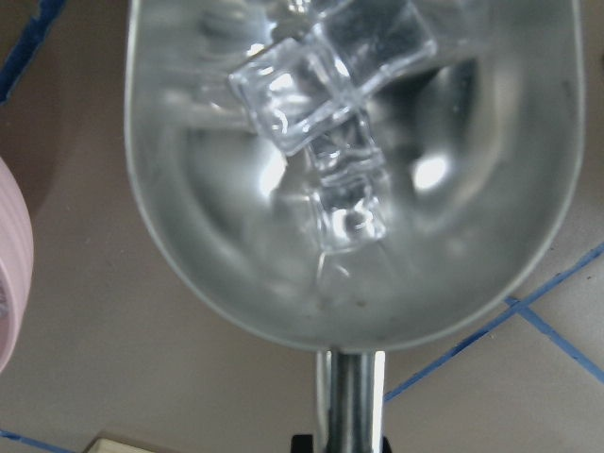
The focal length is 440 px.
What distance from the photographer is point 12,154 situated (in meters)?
0.256

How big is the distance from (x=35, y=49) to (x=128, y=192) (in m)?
0.092

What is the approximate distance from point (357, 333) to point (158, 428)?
347 millimetres

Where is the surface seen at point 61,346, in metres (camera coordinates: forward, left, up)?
(0.345, 0.191, -0.096)

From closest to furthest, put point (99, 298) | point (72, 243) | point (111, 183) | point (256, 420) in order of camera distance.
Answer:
point (111, 183)
point (72, 243)
point (99, 298)
point (256, 420)

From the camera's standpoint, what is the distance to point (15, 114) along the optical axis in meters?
0.244

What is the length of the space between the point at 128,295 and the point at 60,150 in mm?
118

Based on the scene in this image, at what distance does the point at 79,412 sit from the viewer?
1.282ft

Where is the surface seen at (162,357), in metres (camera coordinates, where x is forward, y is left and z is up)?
(0.363, 0.117, -0.110)

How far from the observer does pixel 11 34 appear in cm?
22.3

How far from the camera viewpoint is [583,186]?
12.29 inches

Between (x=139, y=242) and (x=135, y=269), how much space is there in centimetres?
2.5

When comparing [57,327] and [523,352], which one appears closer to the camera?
[57,327]

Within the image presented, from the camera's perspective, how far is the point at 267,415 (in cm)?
42.2

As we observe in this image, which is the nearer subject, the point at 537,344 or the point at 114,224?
the point at 114,224

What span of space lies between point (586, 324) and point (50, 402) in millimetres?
483

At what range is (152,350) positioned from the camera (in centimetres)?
35.7

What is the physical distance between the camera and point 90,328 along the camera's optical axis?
33.8 centimetres

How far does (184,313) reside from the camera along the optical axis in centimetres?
33.9

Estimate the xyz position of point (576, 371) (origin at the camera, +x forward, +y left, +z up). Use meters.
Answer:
(0.435, -0.273, -0.146)

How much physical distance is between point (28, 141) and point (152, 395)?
0.244 metres

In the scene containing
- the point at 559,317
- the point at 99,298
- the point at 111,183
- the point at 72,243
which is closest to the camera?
the point at 111,183

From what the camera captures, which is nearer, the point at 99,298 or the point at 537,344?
the point at 99,298
